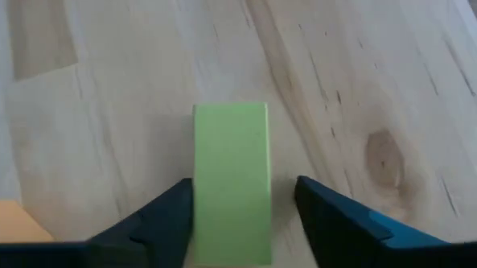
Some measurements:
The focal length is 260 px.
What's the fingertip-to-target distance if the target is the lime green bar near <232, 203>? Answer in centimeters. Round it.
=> About 2 cm from the lime green bar near <232, 203>.
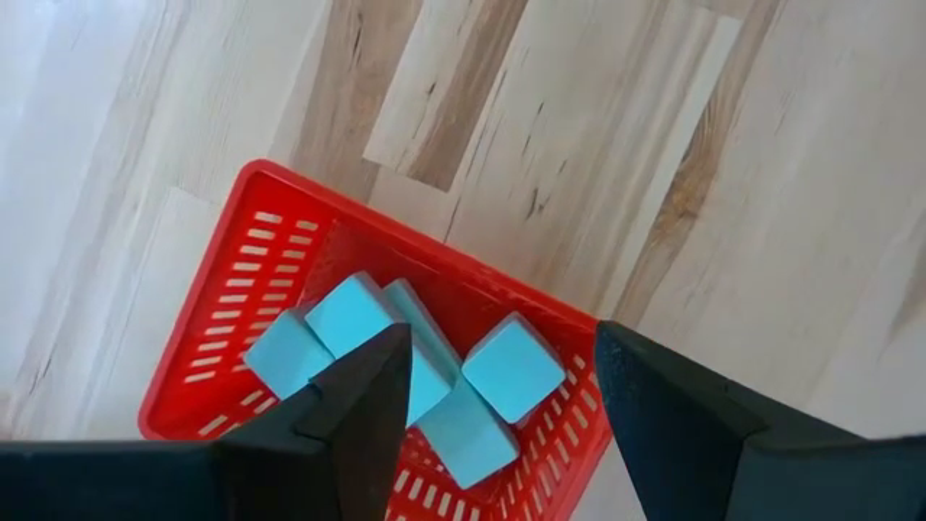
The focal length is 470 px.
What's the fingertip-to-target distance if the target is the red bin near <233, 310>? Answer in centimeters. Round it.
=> About 13 cm from the red bin near <233, 310>.
